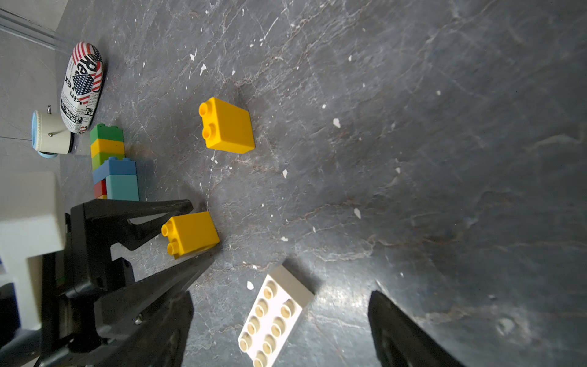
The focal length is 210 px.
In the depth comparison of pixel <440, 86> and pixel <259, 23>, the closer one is pixel <440, 86>.
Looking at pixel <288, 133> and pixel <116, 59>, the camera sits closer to pixel <288, 133>.
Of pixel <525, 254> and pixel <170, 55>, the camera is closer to pixel <525, 254>.
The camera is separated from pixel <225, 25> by 19.5 cm.
